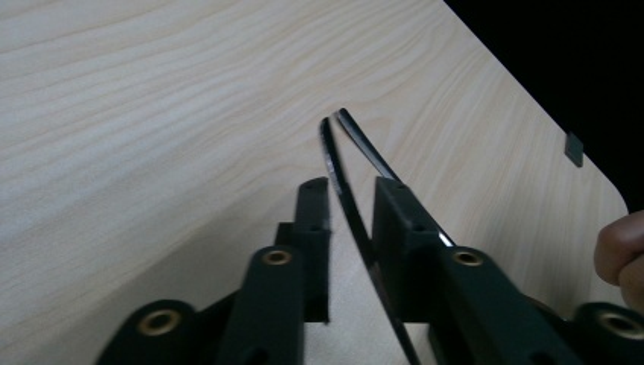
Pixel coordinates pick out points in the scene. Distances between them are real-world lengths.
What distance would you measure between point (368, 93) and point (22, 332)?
0.631ft

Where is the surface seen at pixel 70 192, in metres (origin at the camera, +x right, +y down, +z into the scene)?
(-0.084, 0.003, 0.109)

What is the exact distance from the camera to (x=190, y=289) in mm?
114

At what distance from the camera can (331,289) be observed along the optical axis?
14.0 centimetres

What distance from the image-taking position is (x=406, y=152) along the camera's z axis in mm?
203

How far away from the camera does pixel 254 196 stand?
14.1 centimetres

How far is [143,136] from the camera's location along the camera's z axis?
0.425 ft

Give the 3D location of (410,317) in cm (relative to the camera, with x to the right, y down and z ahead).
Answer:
(2.1, 3.2, 7.8)

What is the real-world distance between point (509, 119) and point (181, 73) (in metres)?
0.27

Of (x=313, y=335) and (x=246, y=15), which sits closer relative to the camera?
(x=313, y=335)

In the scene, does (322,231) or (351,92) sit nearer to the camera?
(322,231)

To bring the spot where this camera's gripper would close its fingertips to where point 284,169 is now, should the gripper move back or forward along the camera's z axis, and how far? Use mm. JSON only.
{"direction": "forward", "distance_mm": 42}

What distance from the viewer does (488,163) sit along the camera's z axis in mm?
243

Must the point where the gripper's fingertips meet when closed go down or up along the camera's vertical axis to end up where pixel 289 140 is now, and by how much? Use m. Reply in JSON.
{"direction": "up", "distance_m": 0.028}

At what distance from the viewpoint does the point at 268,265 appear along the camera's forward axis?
2.61 inches

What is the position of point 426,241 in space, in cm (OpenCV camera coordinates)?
(2.3, 1.3, 7.4)

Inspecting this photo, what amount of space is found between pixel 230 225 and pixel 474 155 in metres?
0.19

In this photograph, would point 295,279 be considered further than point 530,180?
No

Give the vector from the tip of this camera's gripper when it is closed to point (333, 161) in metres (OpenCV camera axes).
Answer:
(-0.004, -0.018, 0.054)

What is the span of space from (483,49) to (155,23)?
1.016 ft

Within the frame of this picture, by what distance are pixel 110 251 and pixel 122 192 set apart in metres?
0.02

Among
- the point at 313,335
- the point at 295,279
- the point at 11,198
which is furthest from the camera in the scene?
the point at 313,335

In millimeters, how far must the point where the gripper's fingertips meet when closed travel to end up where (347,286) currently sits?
48

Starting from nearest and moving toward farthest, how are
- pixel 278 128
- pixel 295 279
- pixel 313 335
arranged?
pixel 295 279 < pixel 313 335 < pixel 278 128

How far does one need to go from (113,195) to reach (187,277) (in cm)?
3.9

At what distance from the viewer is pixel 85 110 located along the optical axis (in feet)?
0.40

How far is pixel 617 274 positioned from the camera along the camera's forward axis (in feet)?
0.52
